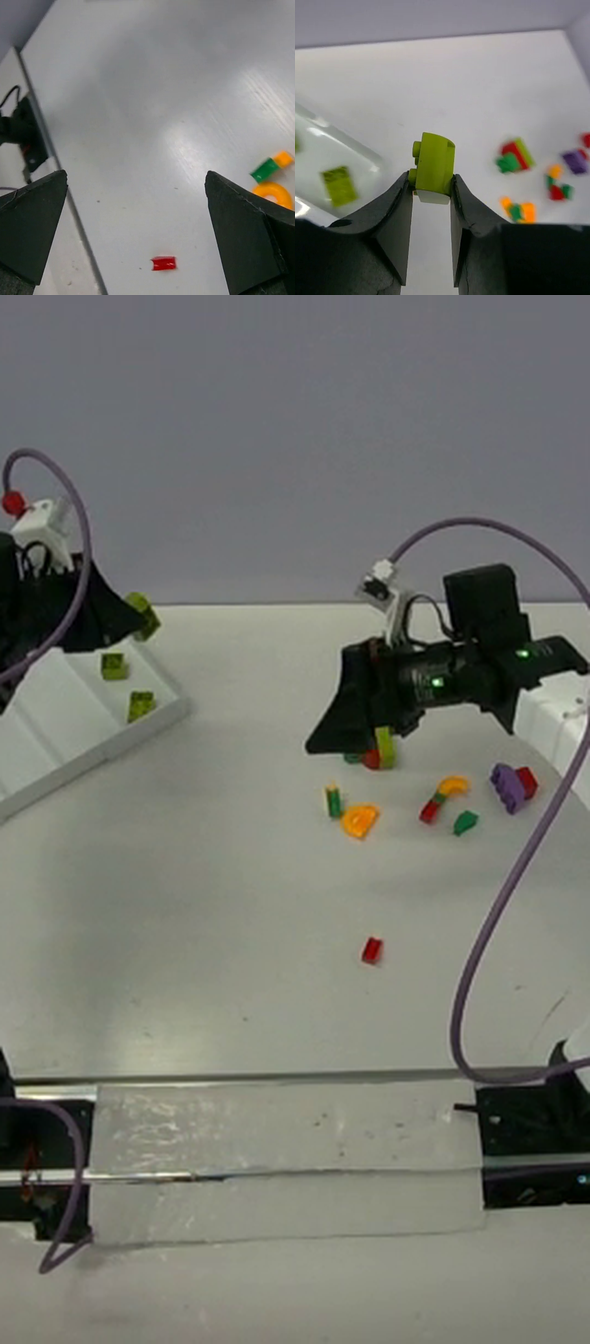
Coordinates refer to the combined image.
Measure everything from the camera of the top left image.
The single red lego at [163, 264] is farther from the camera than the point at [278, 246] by 11.3 in.
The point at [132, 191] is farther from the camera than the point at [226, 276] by 11.8 in.
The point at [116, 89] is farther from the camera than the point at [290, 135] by 6.5 in.
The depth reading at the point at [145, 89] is 16.5 in.
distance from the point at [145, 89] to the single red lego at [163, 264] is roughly 11.0 in
